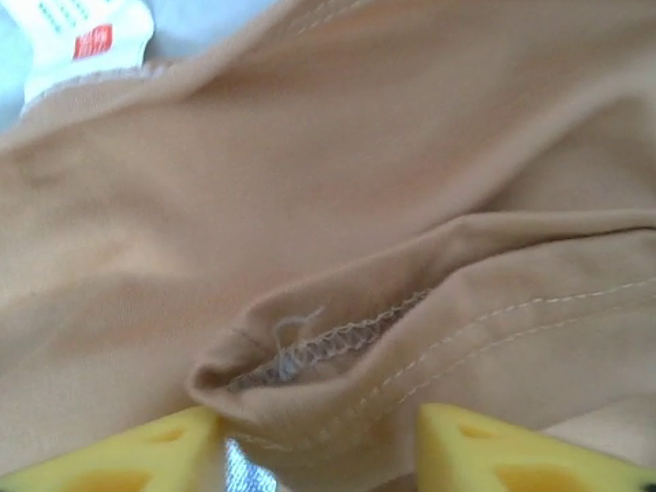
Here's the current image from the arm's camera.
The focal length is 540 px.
Prompt: Quick one: the white care label at (64, 30) nearer the lens than pixel (436, 462)?
Response: no

Prompt: Depth-wise, pixel (462, 406) or pixel (23, 472): which comes first?
Response: pixel (23, 472)

Prompt: At what distance from the camera does pixel (52, 146) appear in meters? Leave out the unit.
Response: 0.102

Prompt: Pixel (588, 194) is less than 0.08 metres from camera, true?
Response: no

Prompt: What's the depth of pixel (515, 290) in this frame in meters? Leave out the unit.
Response: 0.101

Prompt: So how far is pixel (462, 406) from the white care label at (64, 30) in meters? Leave out the unit.
Response: 0.109

